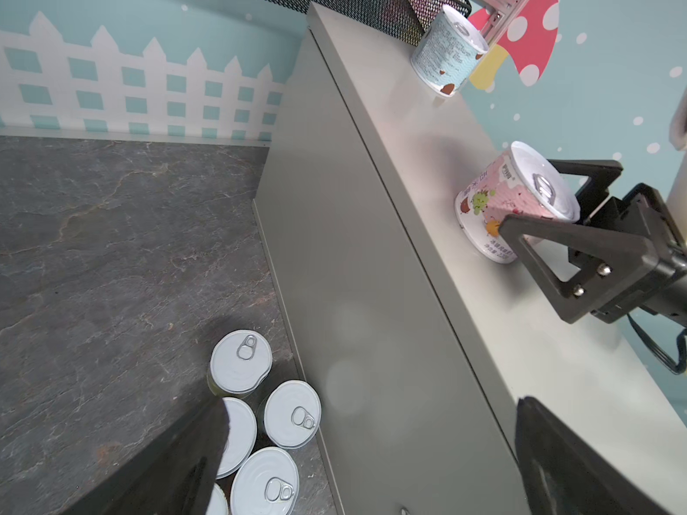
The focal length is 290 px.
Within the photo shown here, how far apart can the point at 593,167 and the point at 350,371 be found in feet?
1.002

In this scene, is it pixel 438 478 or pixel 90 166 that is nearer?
pixel 438 478

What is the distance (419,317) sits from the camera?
0.780 ft

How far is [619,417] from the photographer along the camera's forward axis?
8.35 inches

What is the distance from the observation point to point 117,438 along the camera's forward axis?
1.199ft

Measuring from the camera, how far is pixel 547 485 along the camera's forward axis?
3.01 inches

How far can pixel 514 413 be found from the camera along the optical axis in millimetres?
177

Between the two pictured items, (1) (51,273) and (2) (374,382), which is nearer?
(2) (374,382)

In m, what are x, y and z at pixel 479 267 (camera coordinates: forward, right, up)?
(0.225, 0.110, -0.007)

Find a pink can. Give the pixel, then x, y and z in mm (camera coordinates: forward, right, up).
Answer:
(513,200), at (201, 124, 39)

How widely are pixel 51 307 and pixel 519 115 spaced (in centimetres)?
93.0

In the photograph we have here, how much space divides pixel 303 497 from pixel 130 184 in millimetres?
521

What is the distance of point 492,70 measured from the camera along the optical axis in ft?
2.349

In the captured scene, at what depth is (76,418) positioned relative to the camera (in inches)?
14.19

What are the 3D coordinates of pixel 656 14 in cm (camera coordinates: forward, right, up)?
(46.6, 56.7, 41.1)

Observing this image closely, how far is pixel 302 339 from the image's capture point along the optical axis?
452 mm

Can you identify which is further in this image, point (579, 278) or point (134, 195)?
point (134, 195)

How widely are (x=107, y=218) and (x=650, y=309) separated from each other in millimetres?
656
